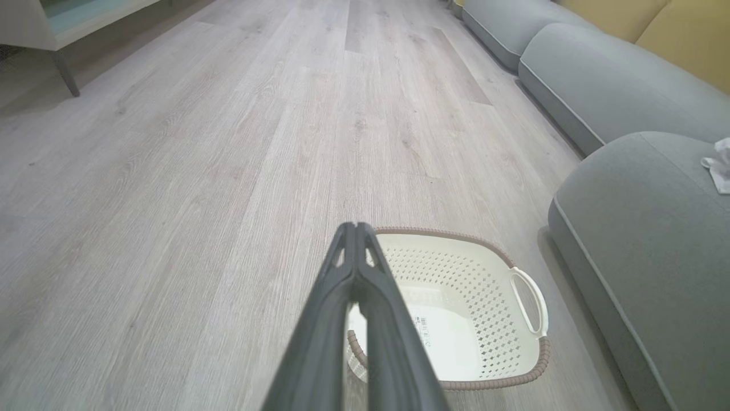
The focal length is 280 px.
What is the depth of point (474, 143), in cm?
106.8
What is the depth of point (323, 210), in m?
0.693
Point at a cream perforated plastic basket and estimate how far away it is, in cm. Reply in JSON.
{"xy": [454, 273], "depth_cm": 55.5}
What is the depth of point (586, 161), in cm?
64.4
